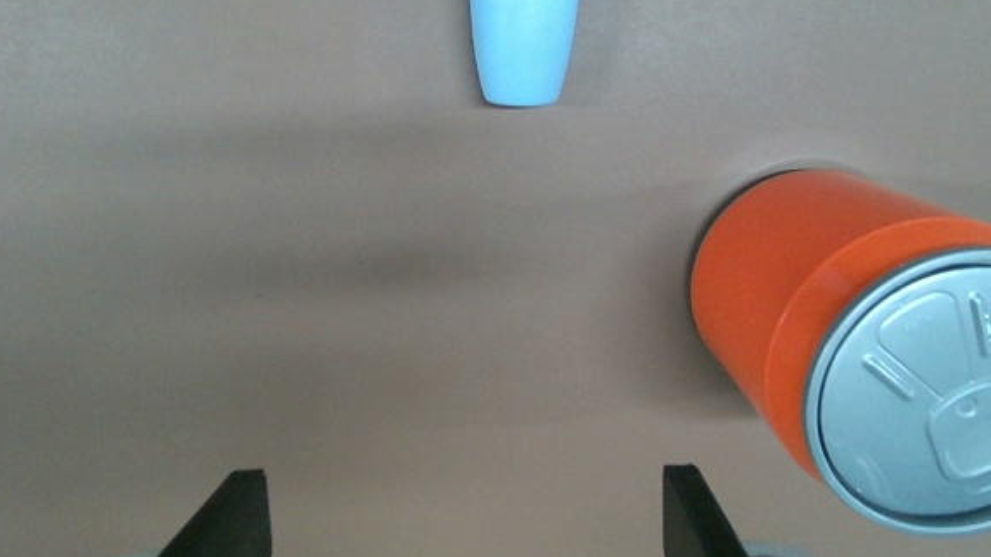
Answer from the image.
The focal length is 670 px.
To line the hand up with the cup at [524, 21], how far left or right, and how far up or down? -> right 0.9 inches, then up 6.5 inches
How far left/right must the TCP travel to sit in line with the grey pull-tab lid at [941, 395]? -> right 9.3 inches
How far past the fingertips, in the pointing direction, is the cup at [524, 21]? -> around 11.4 inches
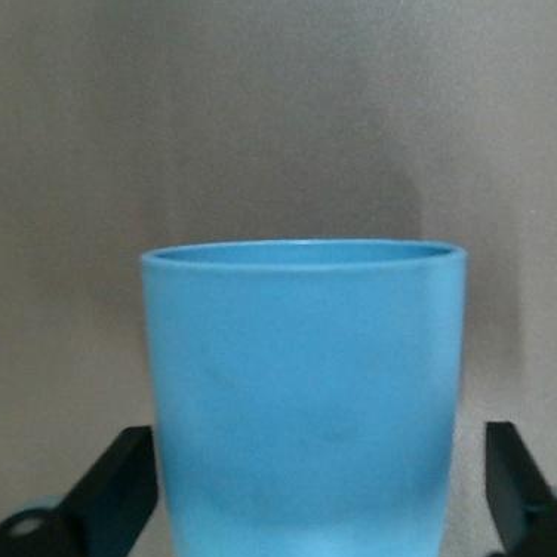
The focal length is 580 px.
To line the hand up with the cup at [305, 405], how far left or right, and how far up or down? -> left 0.0 inches, then up 1.2 inches
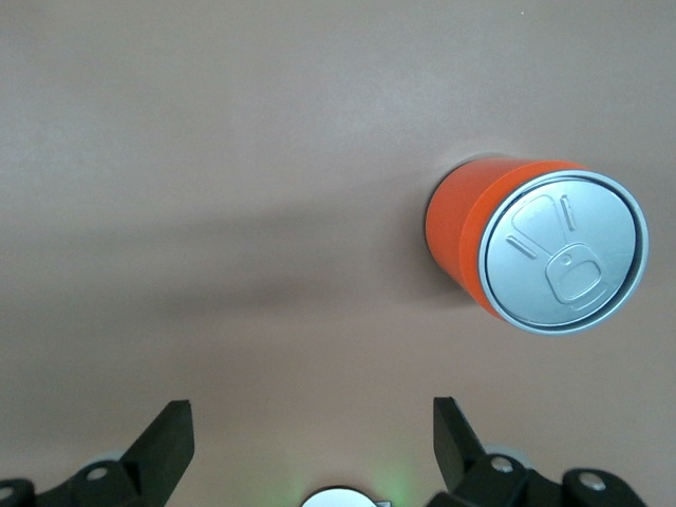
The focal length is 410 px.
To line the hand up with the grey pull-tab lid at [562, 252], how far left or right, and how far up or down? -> right 8.9 inches, then up 1.4 inches
